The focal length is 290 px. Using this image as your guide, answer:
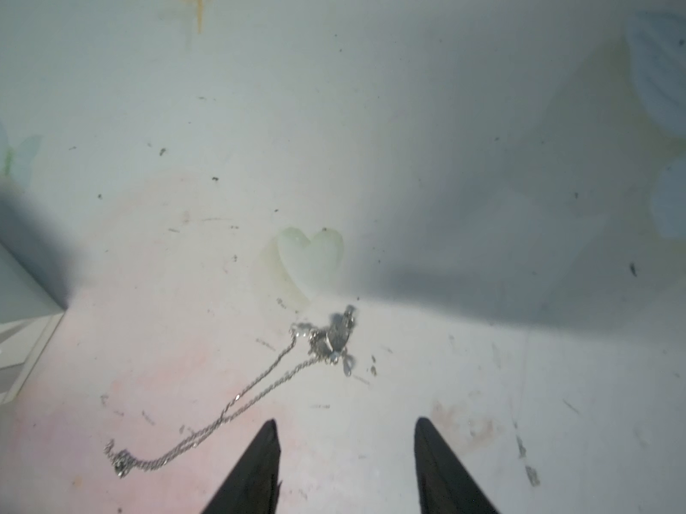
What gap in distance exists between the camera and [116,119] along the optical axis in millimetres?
158

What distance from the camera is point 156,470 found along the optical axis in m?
0.159

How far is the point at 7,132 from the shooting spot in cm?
17.0

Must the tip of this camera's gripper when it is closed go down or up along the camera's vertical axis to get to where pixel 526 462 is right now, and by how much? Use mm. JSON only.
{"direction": "down", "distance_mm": 31}

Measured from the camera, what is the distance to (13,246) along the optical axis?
17.1 cm

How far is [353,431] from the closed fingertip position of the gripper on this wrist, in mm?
53

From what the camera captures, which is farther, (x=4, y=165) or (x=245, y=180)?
(x=4, y=165)

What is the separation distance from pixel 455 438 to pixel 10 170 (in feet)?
0.919

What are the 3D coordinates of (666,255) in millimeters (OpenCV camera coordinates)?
(128, -1, 116)

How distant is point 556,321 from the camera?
12.3 cm

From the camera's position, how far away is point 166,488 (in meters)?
0.158

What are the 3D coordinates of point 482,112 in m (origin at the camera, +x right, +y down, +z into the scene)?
(0.060, -0.058, 0.127)

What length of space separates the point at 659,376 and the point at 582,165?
0.086 metres

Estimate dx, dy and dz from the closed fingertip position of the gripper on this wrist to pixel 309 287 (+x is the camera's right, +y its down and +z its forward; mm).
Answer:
(-16, -39, 48)

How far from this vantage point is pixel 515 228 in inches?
4.94

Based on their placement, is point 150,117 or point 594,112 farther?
point 150,117

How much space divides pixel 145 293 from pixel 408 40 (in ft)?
0.582

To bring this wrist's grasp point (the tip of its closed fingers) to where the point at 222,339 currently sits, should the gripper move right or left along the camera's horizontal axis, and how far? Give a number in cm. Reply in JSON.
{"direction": "left", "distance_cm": 6.3}

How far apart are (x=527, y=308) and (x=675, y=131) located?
0.084 metres

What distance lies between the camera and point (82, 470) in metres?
0.168

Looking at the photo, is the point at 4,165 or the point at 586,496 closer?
the point at 586,496

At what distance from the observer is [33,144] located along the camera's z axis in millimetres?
167

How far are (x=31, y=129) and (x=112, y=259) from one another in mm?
87

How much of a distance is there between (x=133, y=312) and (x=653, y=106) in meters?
0.256

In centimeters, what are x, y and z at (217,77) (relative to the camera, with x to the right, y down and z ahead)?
(-6.3, -8.4, 14.8)
